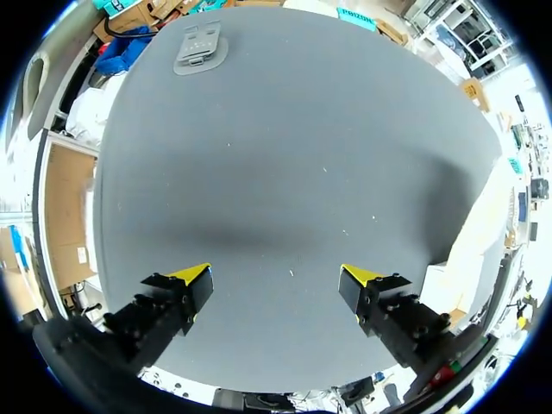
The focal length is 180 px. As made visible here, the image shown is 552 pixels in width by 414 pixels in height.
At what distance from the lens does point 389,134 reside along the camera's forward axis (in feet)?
0.644

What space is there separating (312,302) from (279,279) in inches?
1.98

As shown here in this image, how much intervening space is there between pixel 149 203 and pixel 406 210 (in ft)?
1.045

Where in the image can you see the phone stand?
[200, 47]

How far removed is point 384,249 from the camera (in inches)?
7.54

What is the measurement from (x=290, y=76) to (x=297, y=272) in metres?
0.235

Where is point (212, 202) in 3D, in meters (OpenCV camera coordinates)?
(-0.067, 0.000, 0.180)

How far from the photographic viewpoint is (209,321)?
0.176 meters

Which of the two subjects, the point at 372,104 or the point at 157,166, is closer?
the point at 157,166

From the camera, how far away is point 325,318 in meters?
0.185

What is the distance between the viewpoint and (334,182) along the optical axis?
189mm

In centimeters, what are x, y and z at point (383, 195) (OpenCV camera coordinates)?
(12.7, -0.9, 19.3)

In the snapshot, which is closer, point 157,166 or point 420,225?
point 157,166

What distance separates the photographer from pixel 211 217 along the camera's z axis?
0.180 m

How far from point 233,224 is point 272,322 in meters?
0.124

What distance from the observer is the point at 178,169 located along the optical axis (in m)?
0.178

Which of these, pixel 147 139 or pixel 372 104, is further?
pixel 372 104

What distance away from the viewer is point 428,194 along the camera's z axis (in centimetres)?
19.9
